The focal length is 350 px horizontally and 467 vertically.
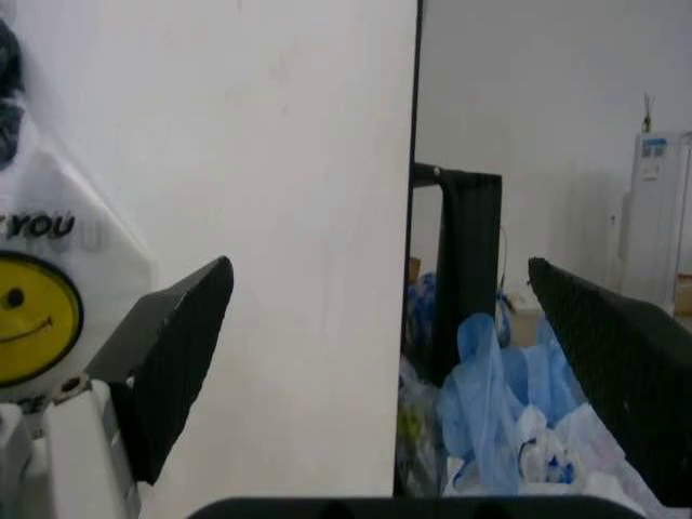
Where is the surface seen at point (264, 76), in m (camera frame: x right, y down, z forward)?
(-0.102, -0.185, 0.466)

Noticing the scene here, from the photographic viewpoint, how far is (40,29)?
401 mm

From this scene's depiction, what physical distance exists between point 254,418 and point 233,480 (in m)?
0.072

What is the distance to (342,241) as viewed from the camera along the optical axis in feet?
1.677

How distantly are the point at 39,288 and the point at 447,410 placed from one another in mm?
670

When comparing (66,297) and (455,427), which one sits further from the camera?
(455,427)

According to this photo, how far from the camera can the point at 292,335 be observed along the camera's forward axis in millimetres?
503

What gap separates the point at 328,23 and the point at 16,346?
1.583ft

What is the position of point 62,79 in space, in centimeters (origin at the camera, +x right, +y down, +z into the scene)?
(-32.8, -16.1, 41.0)

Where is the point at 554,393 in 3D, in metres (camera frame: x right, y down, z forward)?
(0.454, 0.209, 0.742)

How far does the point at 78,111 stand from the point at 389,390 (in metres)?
0.501

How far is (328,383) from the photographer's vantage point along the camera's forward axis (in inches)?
20.53

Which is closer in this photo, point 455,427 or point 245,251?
point 245,251

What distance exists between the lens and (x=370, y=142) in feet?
1.677

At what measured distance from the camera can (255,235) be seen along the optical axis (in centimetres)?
48.0

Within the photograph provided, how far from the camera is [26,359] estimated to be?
1.328ft

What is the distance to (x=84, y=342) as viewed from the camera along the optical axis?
16.89 inches

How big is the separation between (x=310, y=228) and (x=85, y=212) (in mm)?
275

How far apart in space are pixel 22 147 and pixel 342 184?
0.378 metres

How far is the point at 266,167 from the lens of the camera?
47.6 centimetres
